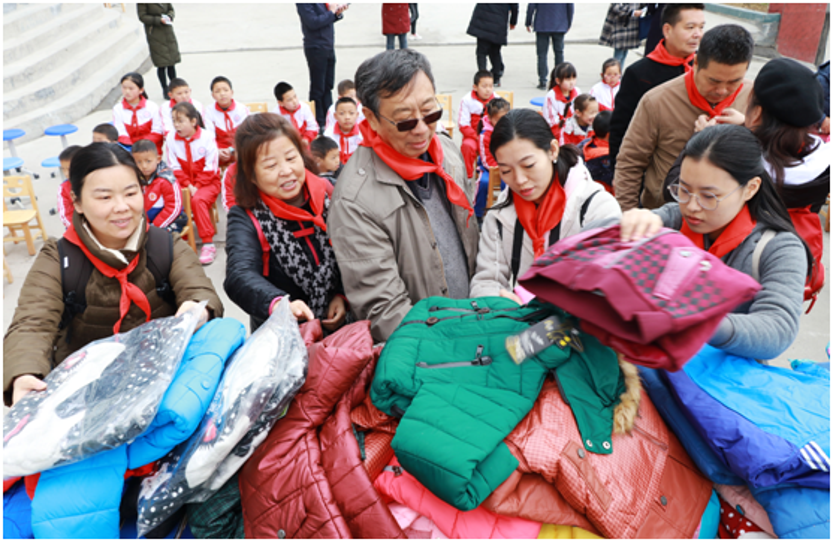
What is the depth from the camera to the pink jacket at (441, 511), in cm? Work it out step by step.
Opposite edges: (384, 468), (536, 538)
Actual size parallel to the image plane ≈ 35.7 cm
Apparent size = √((536 - 384)² + (538 - 468)²) = 167 px
Focal length ≈ 540 px
Depth = focal length × actual size / apparent size = 540 × 35.7 / 167 = 115.4 cm
